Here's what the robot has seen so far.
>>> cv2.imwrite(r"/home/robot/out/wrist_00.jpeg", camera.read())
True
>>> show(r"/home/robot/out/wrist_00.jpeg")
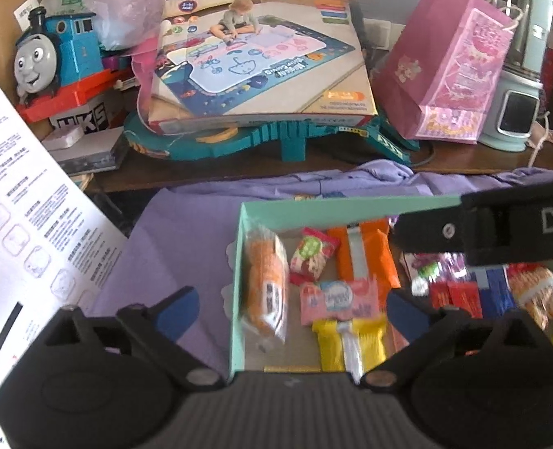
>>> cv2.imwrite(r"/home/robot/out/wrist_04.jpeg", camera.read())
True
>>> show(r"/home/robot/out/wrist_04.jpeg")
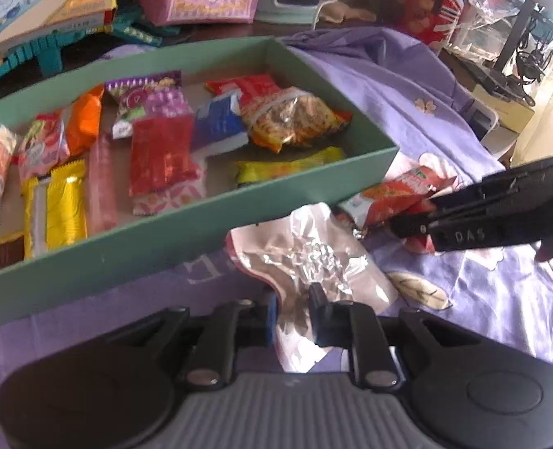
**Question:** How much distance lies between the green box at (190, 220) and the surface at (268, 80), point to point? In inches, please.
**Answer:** 9.0 inches.

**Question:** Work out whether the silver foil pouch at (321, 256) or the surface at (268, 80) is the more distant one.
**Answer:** The surface at (268, 80).

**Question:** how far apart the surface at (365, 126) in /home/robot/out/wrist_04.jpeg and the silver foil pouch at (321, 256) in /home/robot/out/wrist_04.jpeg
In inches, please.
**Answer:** 5.7 inches.

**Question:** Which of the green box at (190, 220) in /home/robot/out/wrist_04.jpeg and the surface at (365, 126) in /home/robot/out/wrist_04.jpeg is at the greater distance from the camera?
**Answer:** The surface at (365, 126) in /home/robot/out/wrist_04.jpeg.

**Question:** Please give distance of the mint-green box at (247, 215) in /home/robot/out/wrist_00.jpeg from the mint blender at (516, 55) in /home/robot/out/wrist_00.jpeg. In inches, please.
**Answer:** 22.7 inches.

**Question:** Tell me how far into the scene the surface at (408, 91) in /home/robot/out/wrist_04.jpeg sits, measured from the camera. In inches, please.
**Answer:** 16.8 inches.

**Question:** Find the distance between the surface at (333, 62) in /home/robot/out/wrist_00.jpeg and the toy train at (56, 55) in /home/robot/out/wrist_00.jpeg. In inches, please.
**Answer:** 16.5 inches.

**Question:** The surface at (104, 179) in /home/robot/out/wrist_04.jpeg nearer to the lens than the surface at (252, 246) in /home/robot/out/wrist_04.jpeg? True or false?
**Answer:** False.

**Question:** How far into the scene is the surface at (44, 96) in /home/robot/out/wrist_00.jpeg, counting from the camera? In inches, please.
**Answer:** 13.2 inches.

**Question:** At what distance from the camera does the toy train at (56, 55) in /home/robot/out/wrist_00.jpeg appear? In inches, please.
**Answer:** 12.1 inches.

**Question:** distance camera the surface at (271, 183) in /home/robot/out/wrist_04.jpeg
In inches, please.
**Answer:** 7.3 inches.

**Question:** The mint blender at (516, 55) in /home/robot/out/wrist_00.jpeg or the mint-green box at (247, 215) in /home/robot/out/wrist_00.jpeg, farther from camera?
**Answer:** The mint blender.

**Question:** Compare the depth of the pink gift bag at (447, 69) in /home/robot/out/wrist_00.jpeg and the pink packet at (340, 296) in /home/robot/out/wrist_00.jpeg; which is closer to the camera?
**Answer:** The pink packet.

